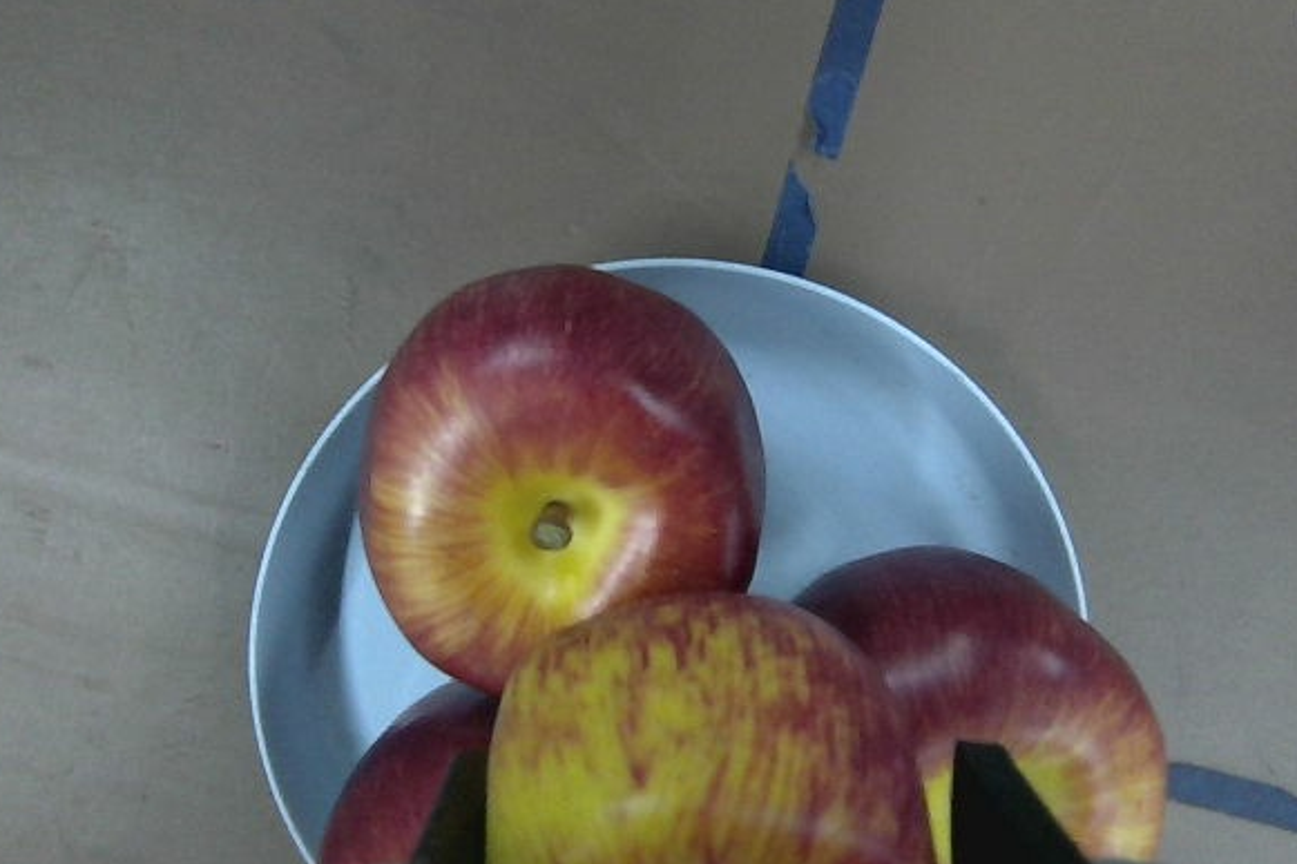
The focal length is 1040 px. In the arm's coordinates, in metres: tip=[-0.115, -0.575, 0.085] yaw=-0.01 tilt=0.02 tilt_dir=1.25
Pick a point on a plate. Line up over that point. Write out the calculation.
Plate: pixel (891, 452)
Going straight down, the gripper lands at: (726, 796)
Offset right in the picture ≈ 0.043 m
Offset up in the picture ≈ 0.043 m
Picture right, in the arm's axes = (cos(yaw), sin(yaw)) = (cos(-0.01), sin(-0.01)) = (1.000, -0.010)
Picture up, in the arm's axes = (-sin(yaw), cos(yaw)) = (0.010, 1.000)
Move = offset right × picture right + offset up × picture up = 0.043 × (1.000, -0.010) + 0.043 × (0.010, 1.000) = (0.043, 0.043) m
Target = tip + move = (-0.115, -0.575) + (0.043, 0.043) = (-0.072, -0.532) m
Distance to move = √(0.043² + 0.043²) = 0.061 m
Lined up to begin with (within 0.02 m)? 0.061 ≥ 0.02, so no
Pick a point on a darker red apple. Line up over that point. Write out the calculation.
Darker red apple: pixel (985, 655)
Going straight down, the gripper lands at: (726, 796)
Offset right in the picture ≈ 0.045 m
Offset up in the picture ≈ 0.015 m
Picture right, in the arm's axes = (cos(yaw), sin(yaw)) = (cos(-0.01), sin(-0.01)) = (1.000, -0.010)
Picture up, in the arm's axes = (-sin(yaw), cos(yaw)) = (0.010, 1.000)
Move = offset right × picture right + offset up × picture up = 0.045 × (1.000, -0.010) + 0.015 × (0.010, 1.000) = (0.045, 0.015) m
Target = tip + move = (-0.115, -0.575) + (0.045, 0.015) = (-0.070, -0.560) m
Distance to move = √(0.045² + 0.015²) = 0.047 m
Lined up to begin with (within 0.02 m)? 0.047 ≥ 0.02, so no
